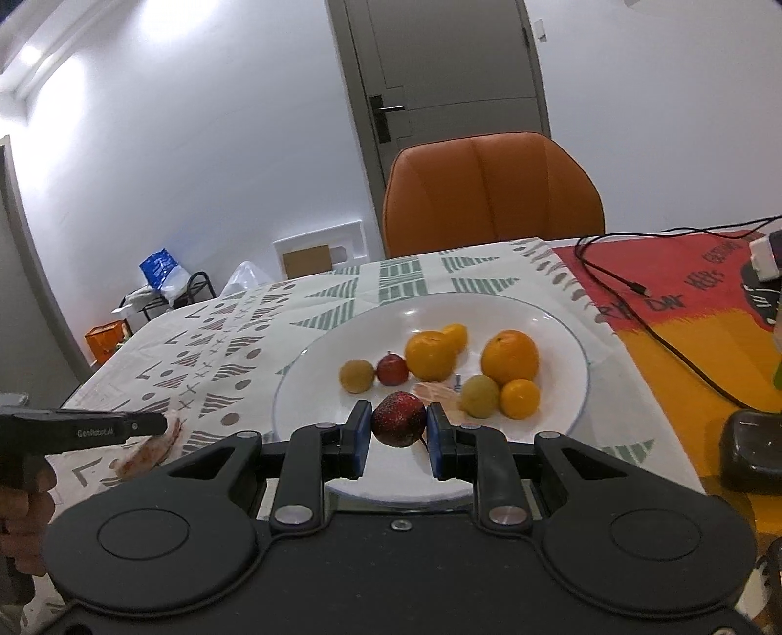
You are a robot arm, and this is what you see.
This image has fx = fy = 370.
Toward which side of the frame must the dark red fruit @ [398, 423] be moved to get to the white plate @ [545, 318]? Say left or right. right
Compared with 50 mm, is the small red fruit @ [392, 369] narrower? (Y/N) Y
Suppose the dark red fruit @ [398, 423] doesn't move. Would the white plate @ [545, 318] have to travel farther from the camera or closer to the camera to reach it? closer
To bring the small red fruit @ [392, 369] to the white plate @ [545, 318], is the motion to the right or to the left in the image? right
From the dark red fruit @ [398, 423], which vertical direction in the image leads to the white plate @ [545, 318]? Say up or down. up
In camera depth, does carrying the small red fruit @ [392, 369] to the dark red fruit @ [398, 423] take it farther from the lens or closer to the lens? closer
